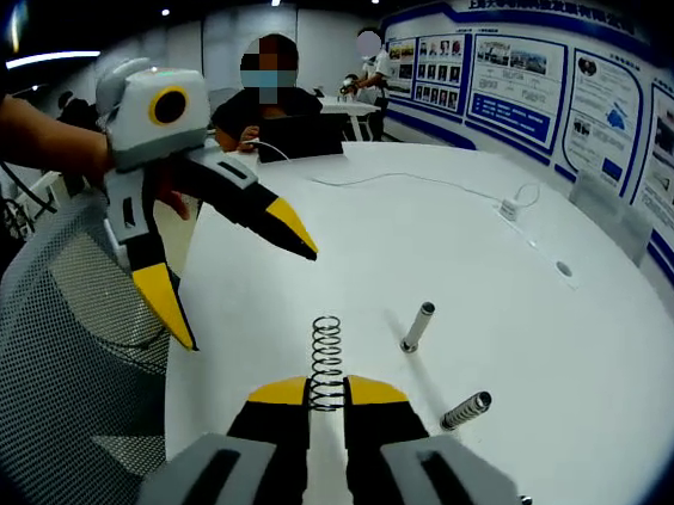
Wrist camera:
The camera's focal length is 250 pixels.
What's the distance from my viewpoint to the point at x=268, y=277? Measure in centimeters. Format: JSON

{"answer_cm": 28.1}

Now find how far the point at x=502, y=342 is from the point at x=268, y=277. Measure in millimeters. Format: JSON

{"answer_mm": 275}

